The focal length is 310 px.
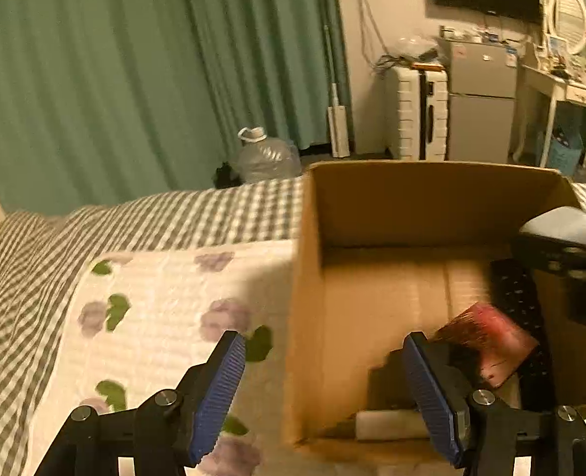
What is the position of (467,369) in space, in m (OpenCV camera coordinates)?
(0.114, 0.086, 0.166)

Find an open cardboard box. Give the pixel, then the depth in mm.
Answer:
(414, 201), 238 mm

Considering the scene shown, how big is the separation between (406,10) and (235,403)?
6.676 feet

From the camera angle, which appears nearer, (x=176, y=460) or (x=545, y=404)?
(x=176, y=460)

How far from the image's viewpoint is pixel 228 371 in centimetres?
9.6

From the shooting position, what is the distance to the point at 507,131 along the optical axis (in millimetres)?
1383

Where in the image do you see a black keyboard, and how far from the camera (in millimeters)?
(515,291), 227 millimeters

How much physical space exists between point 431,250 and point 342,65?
1836 mm

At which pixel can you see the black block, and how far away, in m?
(388, 388), 0.214 m

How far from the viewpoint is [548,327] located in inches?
7.65

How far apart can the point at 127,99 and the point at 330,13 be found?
128.0cm

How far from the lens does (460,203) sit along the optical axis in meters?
0.234

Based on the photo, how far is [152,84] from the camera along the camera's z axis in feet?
4.312

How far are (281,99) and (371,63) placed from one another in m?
0.645

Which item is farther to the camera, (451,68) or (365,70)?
(365,70)

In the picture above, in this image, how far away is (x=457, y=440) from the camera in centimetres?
5.7

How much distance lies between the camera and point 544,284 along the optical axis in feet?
0.688

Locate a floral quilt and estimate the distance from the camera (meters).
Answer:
(158, 310), 0.289 meters

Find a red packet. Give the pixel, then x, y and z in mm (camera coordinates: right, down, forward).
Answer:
(489, 338), at (151, 77, 194)

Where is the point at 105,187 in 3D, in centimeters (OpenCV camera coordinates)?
(-77.3, -21.6, 108.6)

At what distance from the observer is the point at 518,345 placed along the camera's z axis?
187mm

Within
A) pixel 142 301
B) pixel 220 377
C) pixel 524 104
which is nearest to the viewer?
pixel 220 377
